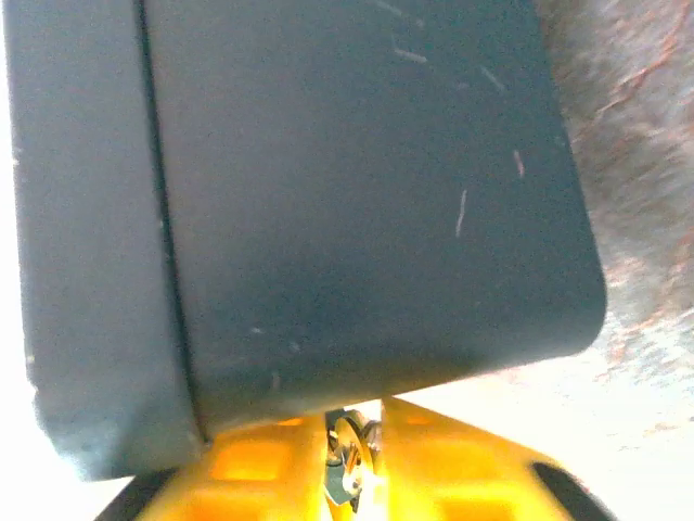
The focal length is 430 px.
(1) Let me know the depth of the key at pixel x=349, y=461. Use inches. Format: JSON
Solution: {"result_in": 3.8}
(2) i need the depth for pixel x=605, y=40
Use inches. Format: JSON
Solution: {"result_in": 3.0}
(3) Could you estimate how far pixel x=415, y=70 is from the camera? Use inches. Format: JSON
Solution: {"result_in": 2.7}
